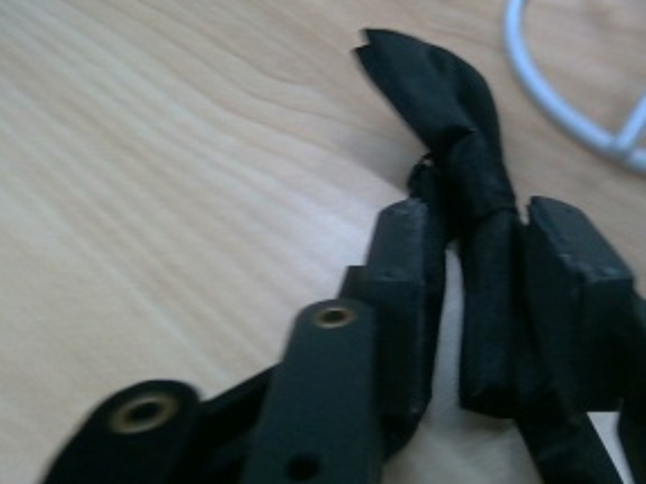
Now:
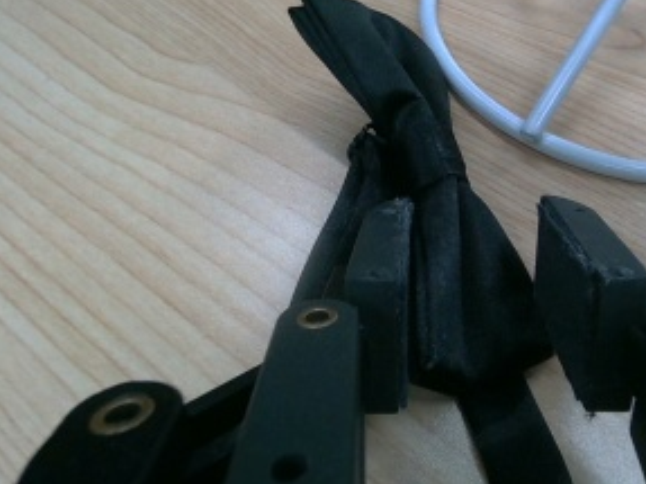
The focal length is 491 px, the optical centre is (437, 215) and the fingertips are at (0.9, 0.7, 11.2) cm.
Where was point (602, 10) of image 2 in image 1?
out of view
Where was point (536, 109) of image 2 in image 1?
[626, 124]
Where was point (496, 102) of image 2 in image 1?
[584, 118]
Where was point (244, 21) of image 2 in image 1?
[339, 44]
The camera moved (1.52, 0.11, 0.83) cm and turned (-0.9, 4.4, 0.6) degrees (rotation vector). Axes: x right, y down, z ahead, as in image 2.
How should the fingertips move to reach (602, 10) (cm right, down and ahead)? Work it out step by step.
In image 1: out of view, so can't triangulate
Depth ≈ 13.0 cm
Right of the camera = (x - centre x) × depth / focal length = (602 - 437) × 13.0 / 491 = 4.4 cm
Down from the camera = (y - centre y) × depth / focal length = (10 - 215) × 13.0 / 491 = -5.4 cm
From the fingertips = (right, down, depth) - fingertips = (4.4, -5.4, 13.0) - (0.9, 0.7, 11.2) = (3.5, -6.1, 1.8) cm
Is that point where the fingertips would close? no
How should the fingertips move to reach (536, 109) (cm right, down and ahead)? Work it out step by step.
In image 1: (626, 124)
Lens distortion: small
Corrected for the turn = (626, 124) rotated by (0.9, -4.4, -0.6) degrees = (583, 117)
Disparity in x = 583 - 536 = 47 px
Pixels from centre = 583 - 437 = 146 px
Depth = (focal length × move right - pixels from centre × move ahead) / disparity = (491 × 1.52 - 146 × 0.83) / 47 = (746.32 - 121.18) / 47 = 625.14 / 47 = 13.3 cm
Right of the camera = (x - centre x) × depth / focal length = (536 - 437) × 13.3 / 491 = 2.7 cm
Down from the camera = (y - centre y) × depth / focal length = (109 - 215) × 13.3 / 491 = -2.9 cm
From the fingertips = (right, down, depth) - fingertips = (2.7, -2.9, 13.3) - (0.9, 0.7, 11.2) = (1.8, -3.6, 2.1) cm
Is that point where the fingertips would close? no
